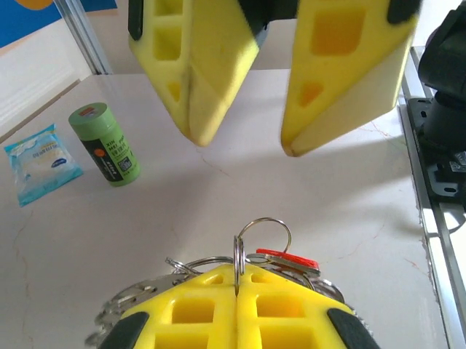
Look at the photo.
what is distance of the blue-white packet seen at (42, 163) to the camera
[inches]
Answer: 17.8 in
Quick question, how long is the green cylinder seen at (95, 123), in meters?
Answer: 0.113 m
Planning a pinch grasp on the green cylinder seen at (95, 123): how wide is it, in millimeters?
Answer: 48 mm
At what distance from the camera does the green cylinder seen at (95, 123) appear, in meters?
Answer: 0.336 m
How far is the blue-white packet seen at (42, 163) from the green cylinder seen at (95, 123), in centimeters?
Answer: 18.7 cm
